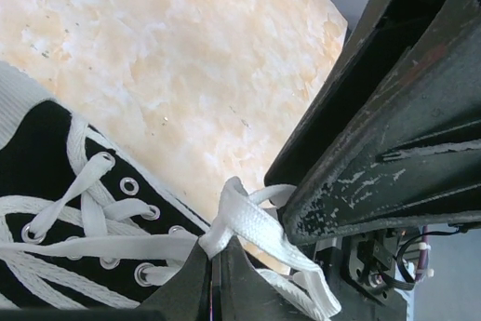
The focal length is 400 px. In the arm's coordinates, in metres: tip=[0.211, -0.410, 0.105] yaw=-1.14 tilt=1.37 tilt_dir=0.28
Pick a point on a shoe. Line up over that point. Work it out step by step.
Shoe: pixel (16, 217)
Going straight down, the gripper lands at: (218, 243)
Offset right in the picture ≈ -0.062 m
Offset up in the picture ≈ 0.009 m
Picture right, in the arm's axes = (cos(yaw), sin(yaw)) = (cos(-1.14), sin(-1.14)) = (0.418, -0.909)
Picture up, in the arm's axes = (-sin(yaw), cos(yaw)) = (0.909, 0.418)
Move = offset right × picture right + offset up × picture up = -0.062 × (0.418, -0.909) + 0.009 × (0.909, 0.418) = (-0.018, 0.060) m
Target = tip + move = (0.211, -0.410) + (-0.018, 0.060) = (0.193, -0.350) m
Length of the move = √((-0.018)² + 0.060²) = 0.063 m
Lined up already (within 0.02 m)? 0.063 ≥ 0.02, so no
